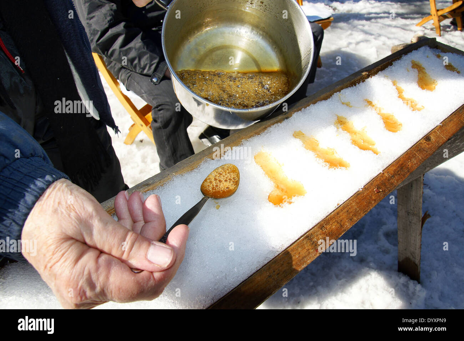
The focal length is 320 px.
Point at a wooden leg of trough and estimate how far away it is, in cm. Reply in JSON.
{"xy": [410, 227], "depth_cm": 94.0}
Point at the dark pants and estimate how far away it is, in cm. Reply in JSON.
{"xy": [164, 117], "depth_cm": 111.3}
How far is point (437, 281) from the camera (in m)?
1.01
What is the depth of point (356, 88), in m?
0.90
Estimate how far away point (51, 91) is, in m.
0.78
